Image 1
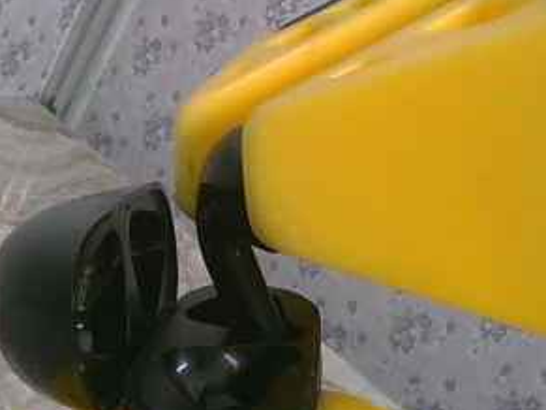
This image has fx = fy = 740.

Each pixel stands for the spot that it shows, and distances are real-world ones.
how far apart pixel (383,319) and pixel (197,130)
In the real scene, pixel (383,319) and pixel (197,130) are separated by 66.8 cm, point to point.
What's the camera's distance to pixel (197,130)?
The distance from the camera to pixel (197,130) is 8.3 cm.
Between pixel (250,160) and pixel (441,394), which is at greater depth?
Of the two, pixel (250,160) and pixel (441,394), the farther is pixel (441,394).
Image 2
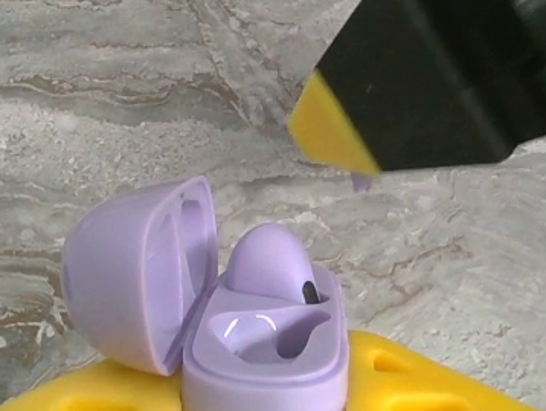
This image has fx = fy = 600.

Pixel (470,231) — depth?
Judging by eye, pixel (470,231) is 34.4 cm from the camera.
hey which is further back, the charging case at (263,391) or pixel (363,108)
Depth comparison of the charging case at (263,391) and pixel (363,108): the farther is pixel (363,108).
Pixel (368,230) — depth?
The camera sees pixel (368,230) at a depth of 32.0 cm.
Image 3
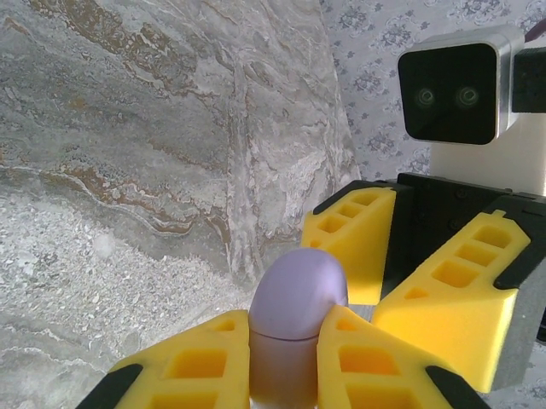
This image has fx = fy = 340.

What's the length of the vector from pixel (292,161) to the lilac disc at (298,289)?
The vector from pixel (292,161) to the lilac disc at (298,289) has a length of 30.5 cm.
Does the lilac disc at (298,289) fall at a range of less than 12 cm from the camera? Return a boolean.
True
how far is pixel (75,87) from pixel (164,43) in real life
As the crow flies, pixel (164,43) to pixel (75,87) is 8.4 cm.
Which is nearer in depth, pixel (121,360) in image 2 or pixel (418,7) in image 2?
Of pixel (418,7) in image 2 and pixel (121,360) in image 2, the one nearer the lens is pixel (121,360) in image 2.
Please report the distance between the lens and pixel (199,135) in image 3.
The depth at pixel (199,135) in image 3 is 24.9 cm.
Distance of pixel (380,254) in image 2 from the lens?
The distance from the camera to pixel (380,254) in image 2 is 31.2 cm.
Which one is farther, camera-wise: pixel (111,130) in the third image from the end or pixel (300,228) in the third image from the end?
Of pixel (111,130) in the third image from the end and pixel (300,228) in the third image from the end, the more distant from the viewpoint is pixel (111,130) in the third image from the end.
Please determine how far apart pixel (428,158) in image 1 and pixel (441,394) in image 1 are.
Taking depth into account, pixel (428,158) in image 1 and pixel (441,394) in image 1 are 69.1 cm apart.
